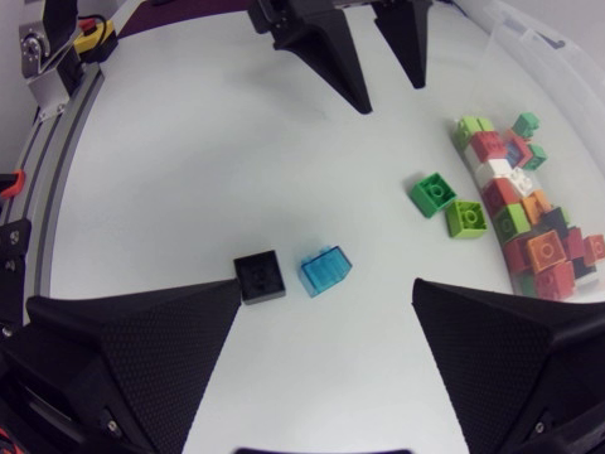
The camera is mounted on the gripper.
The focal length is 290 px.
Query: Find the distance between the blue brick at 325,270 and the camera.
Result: 201mm.
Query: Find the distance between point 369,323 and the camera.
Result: 210mm.
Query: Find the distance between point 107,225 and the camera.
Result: 231mm.
